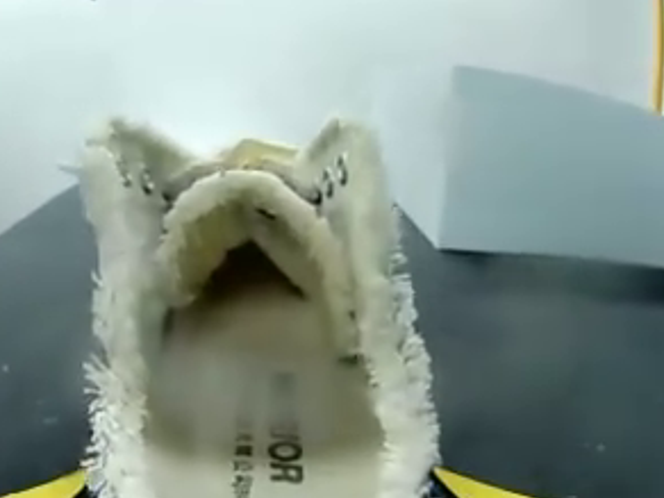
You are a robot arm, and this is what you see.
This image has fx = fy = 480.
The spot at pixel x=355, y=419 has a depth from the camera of 4.9 in.
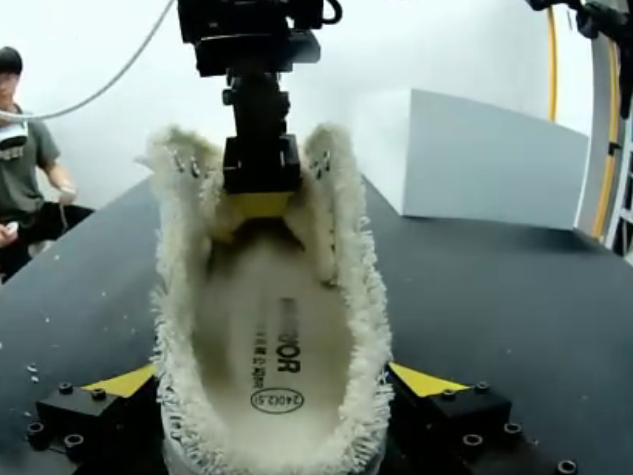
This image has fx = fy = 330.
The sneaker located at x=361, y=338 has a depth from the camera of 3.7 in.
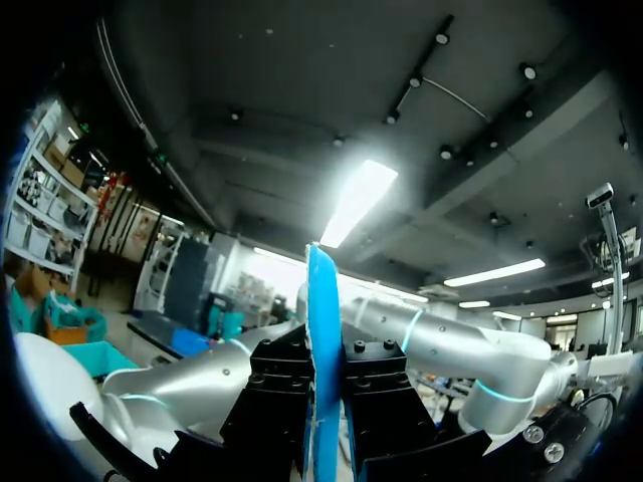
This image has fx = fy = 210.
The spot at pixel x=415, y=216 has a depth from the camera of 103.9 in.
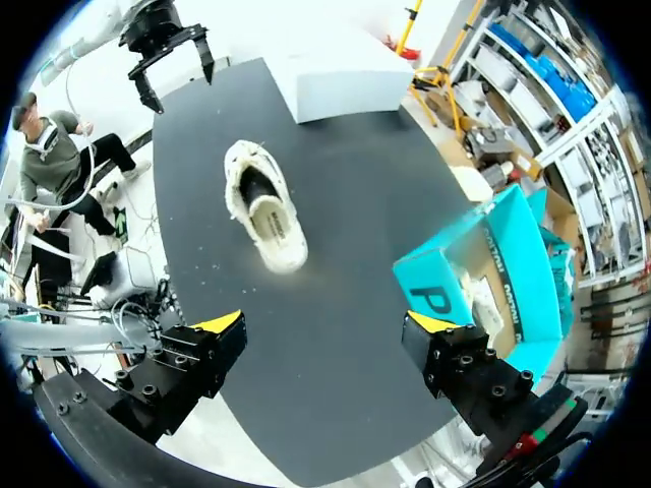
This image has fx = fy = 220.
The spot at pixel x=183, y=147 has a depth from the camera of 15.7 in.
